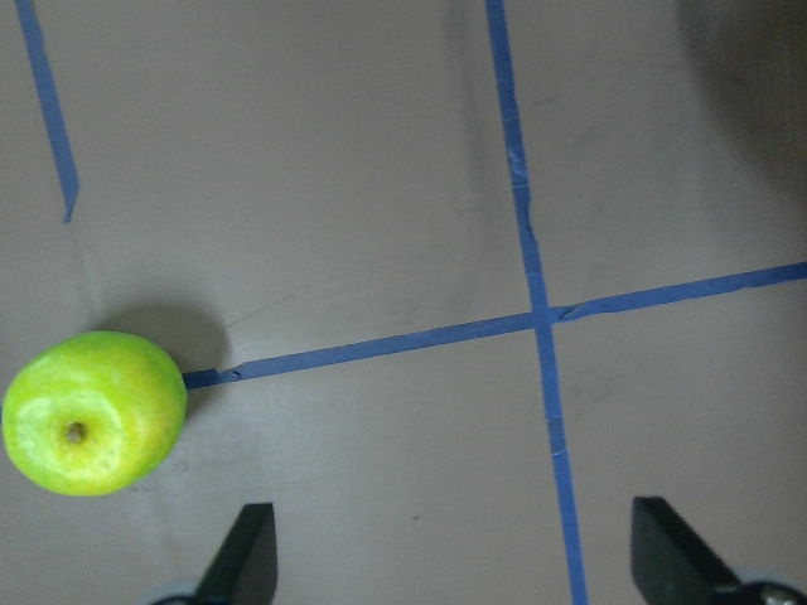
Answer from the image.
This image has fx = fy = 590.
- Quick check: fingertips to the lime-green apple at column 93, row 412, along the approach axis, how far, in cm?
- 11.3 centimeters
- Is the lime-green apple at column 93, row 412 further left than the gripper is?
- Yes
